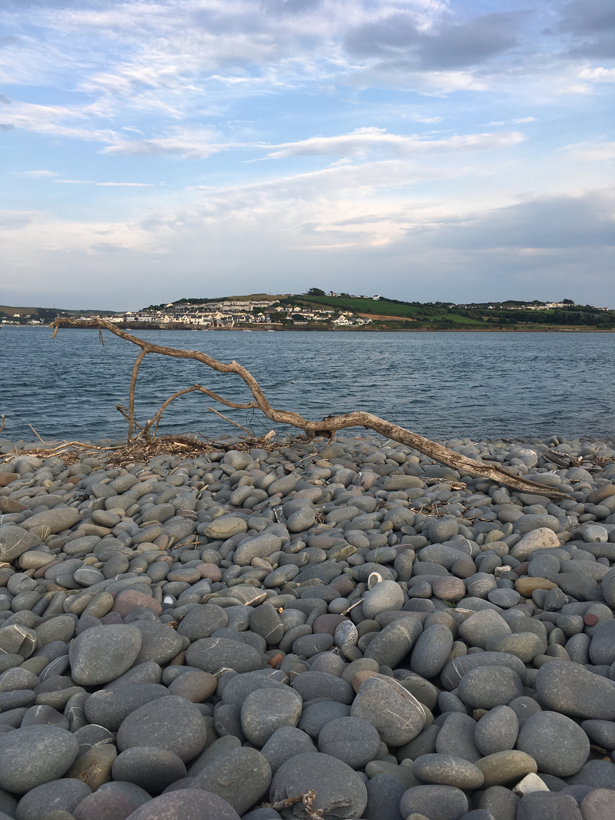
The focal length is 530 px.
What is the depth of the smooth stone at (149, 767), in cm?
211.1
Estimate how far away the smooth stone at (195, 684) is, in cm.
273.8
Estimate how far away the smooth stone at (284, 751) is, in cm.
222.9
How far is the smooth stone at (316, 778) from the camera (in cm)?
196.8
